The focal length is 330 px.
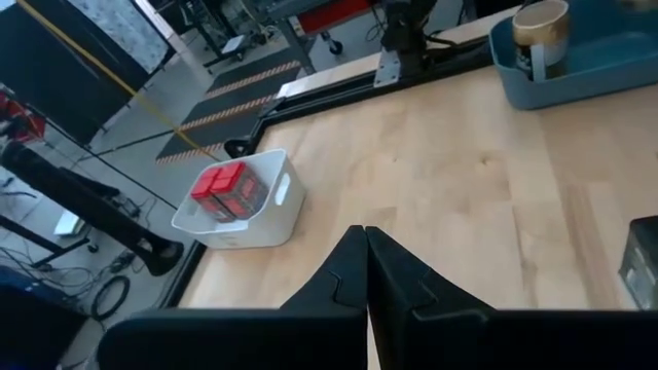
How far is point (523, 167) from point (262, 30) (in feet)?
14.397

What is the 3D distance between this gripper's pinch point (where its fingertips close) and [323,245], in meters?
0.372

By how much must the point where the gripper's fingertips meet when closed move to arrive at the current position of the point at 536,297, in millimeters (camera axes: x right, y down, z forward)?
(184, 84, 203)

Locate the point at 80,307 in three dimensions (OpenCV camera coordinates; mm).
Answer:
(-1661, 790, 2177)

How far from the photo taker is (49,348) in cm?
193.4

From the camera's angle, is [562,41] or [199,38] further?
[199,38]

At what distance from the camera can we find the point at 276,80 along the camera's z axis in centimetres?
316.6

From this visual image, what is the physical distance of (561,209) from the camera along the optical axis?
0.355 metres

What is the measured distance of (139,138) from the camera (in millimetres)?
3902

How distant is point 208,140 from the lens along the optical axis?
2.978 metres

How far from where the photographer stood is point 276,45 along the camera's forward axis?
383.7 centimetres

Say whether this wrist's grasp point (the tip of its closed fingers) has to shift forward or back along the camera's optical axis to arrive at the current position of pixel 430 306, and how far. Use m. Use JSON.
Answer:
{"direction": "back", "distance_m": 0.051}

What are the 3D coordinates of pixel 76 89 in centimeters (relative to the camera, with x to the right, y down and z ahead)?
(-334.5, -129.2, 431.4)

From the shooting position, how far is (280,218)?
492 mm

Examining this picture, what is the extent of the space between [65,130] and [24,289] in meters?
3.088

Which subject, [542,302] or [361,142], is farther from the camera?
[361,142]

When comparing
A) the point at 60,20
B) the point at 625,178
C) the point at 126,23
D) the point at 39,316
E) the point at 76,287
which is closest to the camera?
the point at 625,178

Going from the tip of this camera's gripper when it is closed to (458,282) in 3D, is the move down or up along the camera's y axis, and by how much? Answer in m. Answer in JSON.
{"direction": "down", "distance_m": 0.081}

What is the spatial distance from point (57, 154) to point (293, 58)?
3125 mm

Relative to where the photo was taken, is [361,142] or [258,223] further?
[361,142]

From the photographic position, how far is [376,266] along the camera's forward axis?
0.080 meters

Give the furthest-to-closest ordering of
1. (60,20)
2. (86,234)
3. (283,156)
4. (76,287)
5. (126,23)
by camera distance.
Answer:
(126,23), (60,20), (86,234), (76,287), (283,156)

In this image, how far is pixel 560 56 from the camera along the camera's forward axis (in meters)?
0.419

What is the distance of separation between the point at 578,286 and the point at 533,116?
247mm

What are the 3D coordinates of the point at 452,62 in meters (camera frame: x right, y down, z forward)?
(0.219, -0.228, 0.598)

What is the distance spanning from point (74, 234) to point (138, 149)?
1283 mm

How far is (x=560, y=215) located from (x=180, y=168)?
297.9cm
